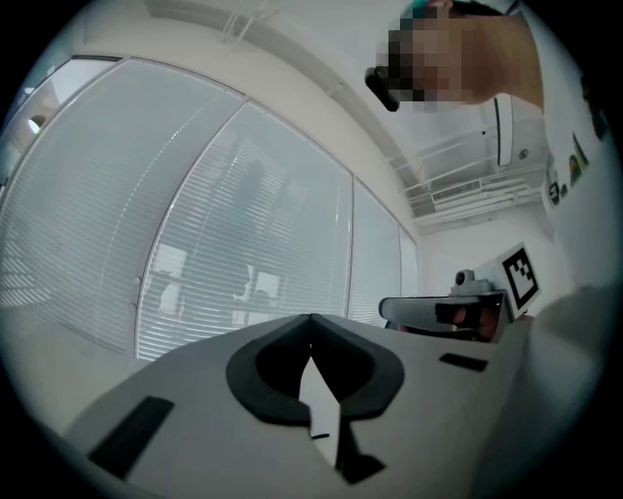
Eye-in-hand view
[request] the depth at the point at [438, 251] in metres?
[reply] 2.47 metres
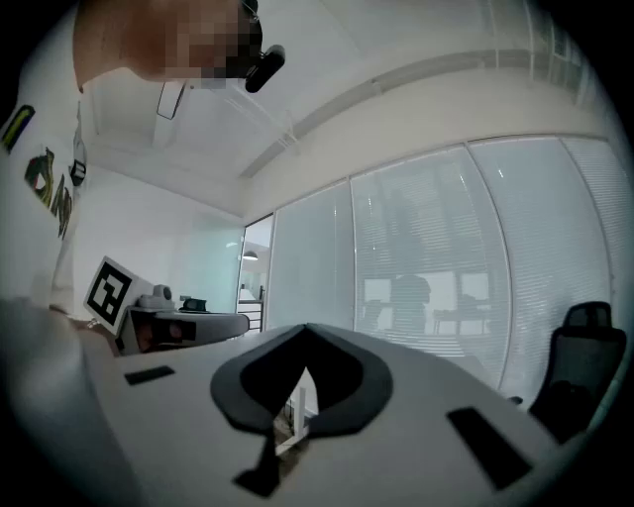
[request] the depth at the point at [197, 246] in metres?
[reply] 2.06 metres
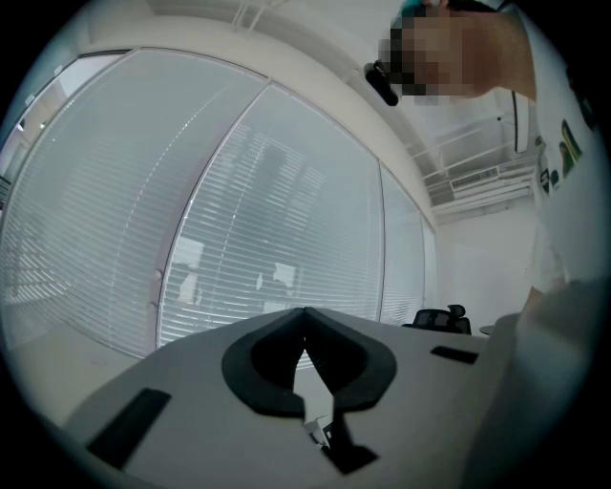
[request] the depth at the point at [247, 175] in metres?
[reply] 0.52 metres
